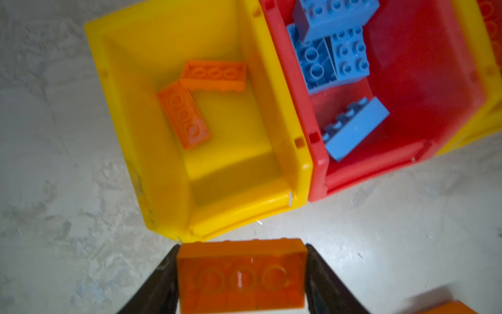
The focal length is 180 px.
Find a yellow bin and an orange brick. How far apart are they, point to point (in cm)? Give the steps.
Yellow bin: pixel (204, 190), depth ≈ 19.6 cm
Orange brick: pixel (208, 75), depth ≈ 18.0 cm
Difference in the image plane ≈ 11.3 cm
Depth difference = 19.6 - 18.0 = 1.6 cm
Total distance = √(difference in the image plane² + depth difference²) = √(11.3² + 1.6²) = 11.4 cm
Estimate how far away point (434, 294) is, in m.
0.19
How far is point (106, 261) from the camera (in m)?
0.20
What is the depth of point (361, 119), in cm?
16.1
